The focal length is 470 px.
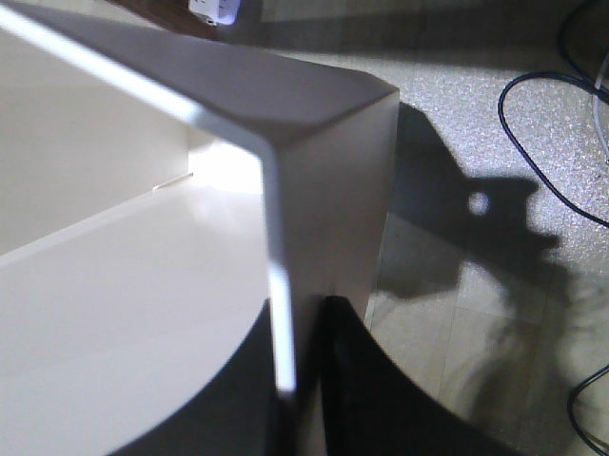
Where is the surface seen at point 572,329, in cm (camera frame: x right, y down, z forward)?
(39.6, 17.3, 70.4)

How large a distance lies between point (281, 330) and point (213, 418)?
0.028m

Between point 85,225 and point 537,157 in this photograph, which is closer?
point 85,225

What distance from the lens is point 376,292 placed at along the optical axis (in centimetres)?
80.7

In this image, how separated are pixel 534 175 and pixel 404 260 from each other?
23.3 cm

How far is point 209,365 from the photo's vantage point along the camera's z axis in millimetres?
284

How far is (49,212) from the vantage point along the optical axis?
0.394 m

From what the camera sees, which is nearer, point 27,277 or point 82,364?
point 82,364

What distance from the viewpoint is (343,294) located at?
0.522 feet

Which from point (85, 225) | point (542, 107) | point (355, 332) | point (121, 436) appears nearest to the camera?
point (355, 332)

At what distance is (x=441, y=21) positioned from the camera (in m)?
0.732

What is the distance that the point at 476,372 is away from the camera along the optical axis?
75.1cm

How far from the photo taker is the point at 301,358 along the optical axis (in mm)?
96

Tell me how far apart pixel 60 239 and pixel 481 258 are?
0.591 meters

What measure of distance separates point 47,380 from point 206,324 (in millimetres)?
101

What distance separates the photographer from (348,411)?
0.070 meters

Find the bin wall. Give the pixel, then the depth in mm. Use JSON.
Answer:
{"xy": [286, 237], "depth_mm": 96}

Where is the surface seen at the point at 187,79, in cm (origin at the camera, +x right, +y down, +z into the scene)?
(-3.0, -3.4, 12.0)
